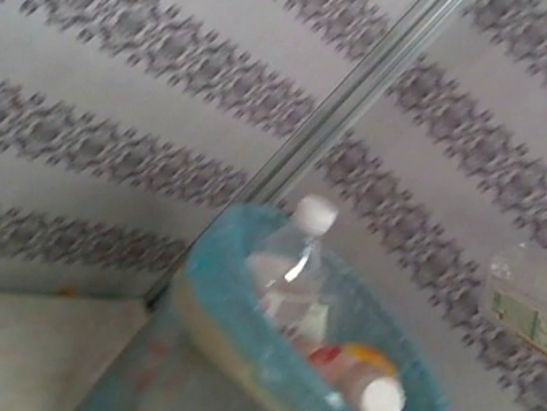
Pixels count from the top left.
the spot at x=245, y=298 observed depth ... 45.7 centimetres
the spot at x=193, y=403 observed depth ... 47.8 centimetres
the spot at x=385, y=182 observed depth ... 80.4 centimetres
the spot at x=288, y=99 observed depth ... 79.0 centimetres
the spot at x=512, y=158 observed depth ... 72.4 centimetres
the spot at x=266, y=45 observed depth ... 69.5 centimetres
